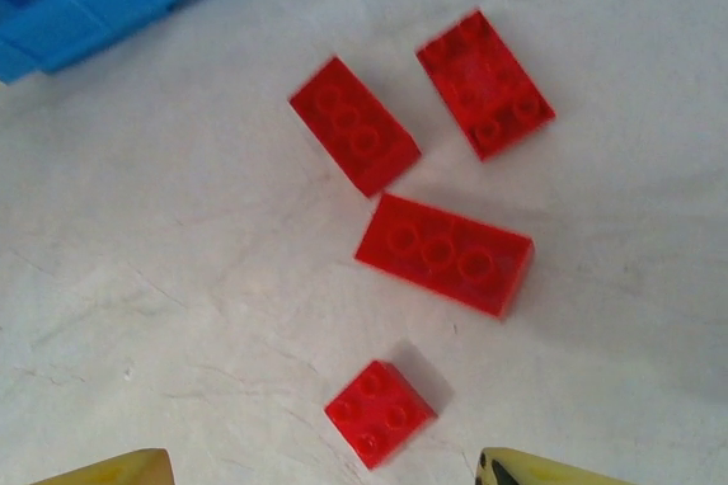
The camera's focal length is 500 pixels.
What's the distance between the gripper's fingertips and the small square red lego? 0.11 m.
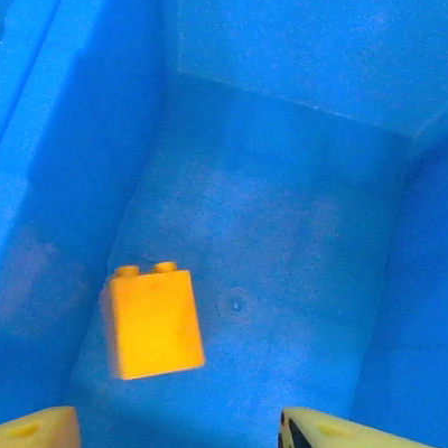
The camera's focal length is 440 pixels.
What's the distance between the gripper's fingertips and the orange-yellow lego? 0.08 m.
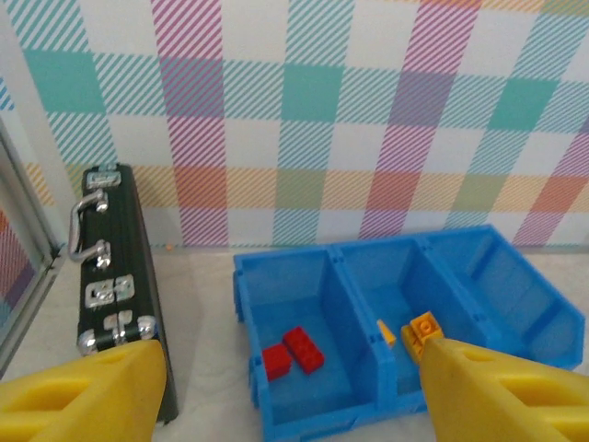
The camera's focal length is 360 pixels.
What's the distance between the gripper's fingertips and the black flat case near (120, 276)? 0.31 m.
